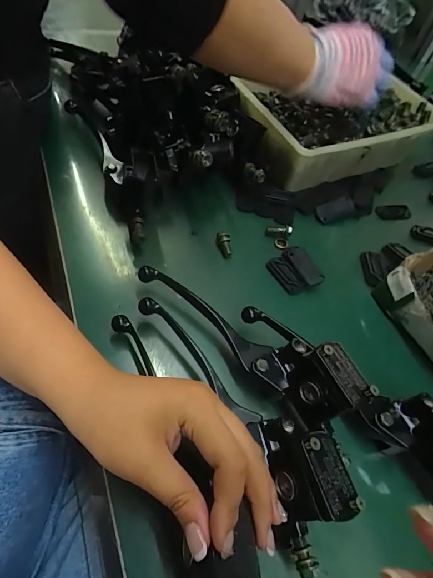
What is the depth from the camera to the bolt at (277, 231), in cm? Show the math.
Edges: (265, 232), (292, 231)
True span parallel to the image plane ≈ 3.3 cm
Apparent span = √((292 − 265)² + (232 − 231)²) = 27 px
Focal length ≈ 350 px
Depth = focal length × true span ÷ apparent span = 350 × 3.3 ÷ 27 = 42.8 cm
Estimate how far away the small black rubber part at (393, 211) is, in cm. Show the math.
Edges: (375, 213), (410, 211)
True span parallel to the image plane ≈ 4.6 cm
Apparent span = √((410 − 375)² + (213 − 211)²) = 35 px
Depth = focal length × true span ÷ apparent span = 350 × 4.6 ÷ 35 = 46.0 cm
